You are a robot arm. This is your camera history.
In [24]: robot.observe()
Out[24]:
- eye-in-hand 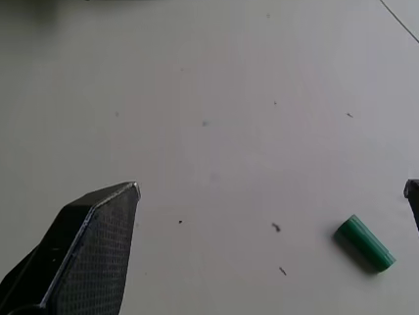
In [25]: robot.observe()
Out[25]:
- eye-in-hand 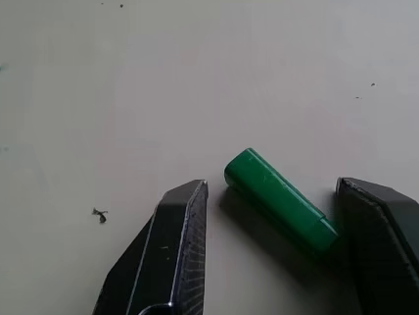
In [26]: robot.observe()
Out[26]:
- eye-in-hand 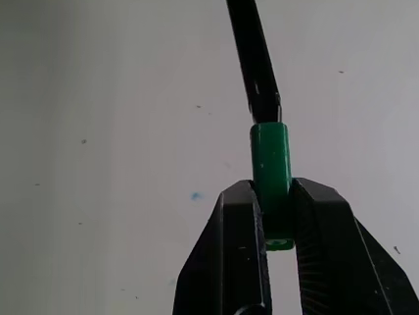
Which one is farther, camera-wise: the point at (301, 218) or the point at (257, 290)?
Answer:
the point at (301, 218)
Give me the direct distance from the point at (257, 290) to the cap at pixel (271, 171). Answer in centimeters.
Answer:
approximately 4.2 centimeters
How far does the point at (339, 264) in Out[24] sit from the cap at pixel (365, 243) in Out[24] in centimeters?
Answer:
approximately 1.8 centimeters
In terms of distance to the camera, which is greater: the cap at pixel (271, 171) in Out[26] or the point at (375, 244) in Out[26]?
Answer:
the cap at pixel (271, 171) in Out[26]
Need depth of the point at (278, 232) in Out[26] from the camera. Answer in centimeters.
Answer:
approximately 9.3 centimeters
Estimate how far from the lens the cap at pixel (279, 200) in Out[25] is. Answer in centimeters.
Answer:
approximately 9.5 centimeters
